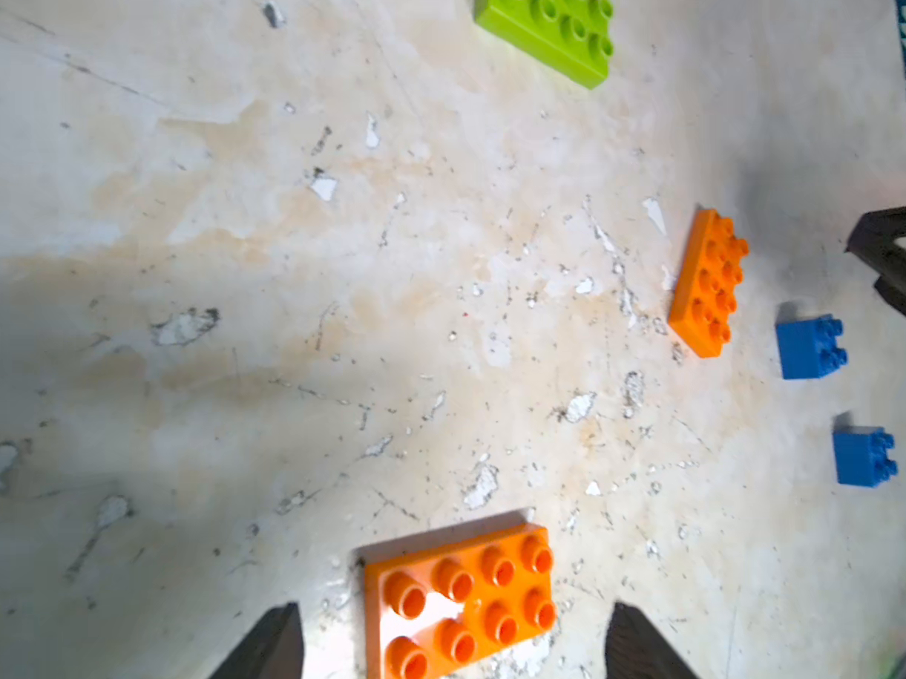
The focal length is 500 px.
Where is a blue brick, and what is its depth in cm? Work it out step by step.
Position in the image: (809, 351)
Endpoints: (807, 320), (817, 378)
Span in the image = sqrt((817 - 807)^2 + (378 - 320)^2) = 59 px
True span ≈ 3.3 cm
Distance = focal length * true span / span in the image = 500 * 3.3 / 59 = 28.0 cm
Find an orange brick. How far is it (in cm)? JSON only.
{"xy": [458, 601], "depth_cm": 14.2}
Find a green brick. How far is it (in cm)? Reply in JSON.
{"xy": [537, 7], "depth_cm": 18.3}
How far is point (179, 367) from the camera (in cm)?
12.0
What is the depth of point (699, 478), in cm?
24.0
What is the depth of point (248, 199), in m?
0.133
